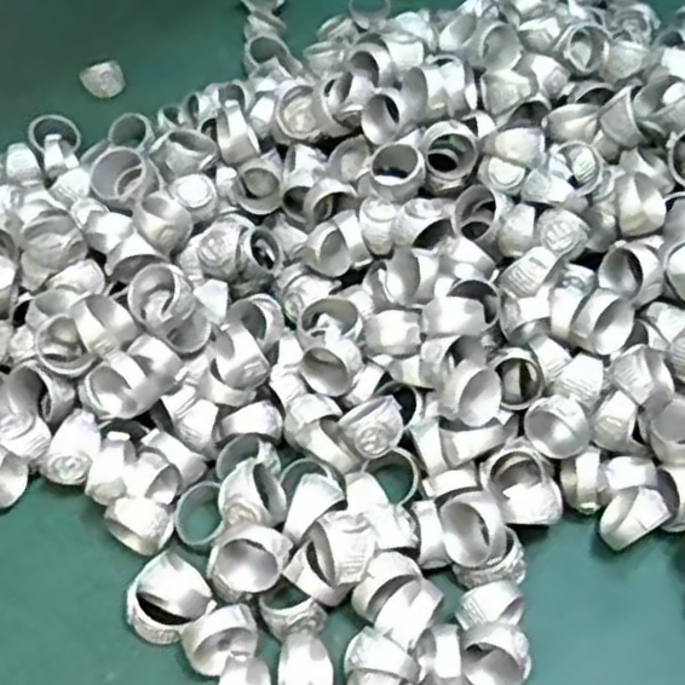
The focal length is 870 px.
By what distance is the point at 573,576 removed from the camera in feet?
1.066

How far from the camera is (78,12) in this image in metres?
0.593

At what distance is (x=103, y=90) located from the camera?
1.773ft

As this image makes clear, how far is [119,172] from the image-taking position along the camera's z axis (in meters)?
0.416

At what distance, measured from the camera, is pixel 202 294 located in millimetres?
392

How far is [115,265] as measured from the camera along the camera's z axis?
0.395 m

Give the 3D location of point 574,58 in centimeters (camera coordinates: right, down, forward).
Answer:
(11.2, -13.6, 42.2)

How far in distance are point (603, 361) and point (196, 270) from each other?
0.186m

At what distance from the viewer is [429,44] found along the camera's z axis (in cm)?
42.2

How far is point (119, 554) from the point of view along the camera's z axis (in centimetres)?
34.4

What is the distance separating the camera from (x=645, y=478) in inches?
12.72

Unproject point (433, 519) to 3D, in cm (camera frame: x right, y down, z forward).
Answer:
(3.4, 6.6, 31.8)

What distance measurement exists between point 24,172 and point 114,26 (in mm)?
164

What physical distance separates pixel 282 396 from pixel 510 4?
244 millimetres

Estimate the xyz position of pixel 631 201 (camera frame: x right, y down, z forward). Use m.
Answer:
(0.117, -0.056, 0.350)
